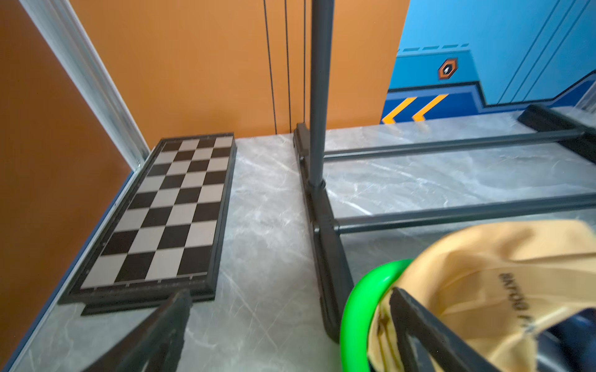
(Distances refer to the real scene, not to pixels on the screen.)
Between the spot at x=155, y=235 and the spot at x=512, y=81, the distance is 84.3 cm.
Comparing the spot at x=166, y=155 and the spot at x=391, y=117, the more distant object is the spot at x=391, y=117.
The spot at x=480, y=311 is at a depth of 12.3 cm.
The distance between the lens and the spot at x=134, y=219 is 30.0 cm.
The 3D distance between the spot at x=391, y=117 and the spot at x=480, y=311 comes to 50.8 cm.
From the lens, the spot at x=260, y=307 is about 24.8 cm away.
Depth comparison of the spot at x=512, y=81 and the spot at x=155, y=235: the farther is the spot at x=512, y=81.
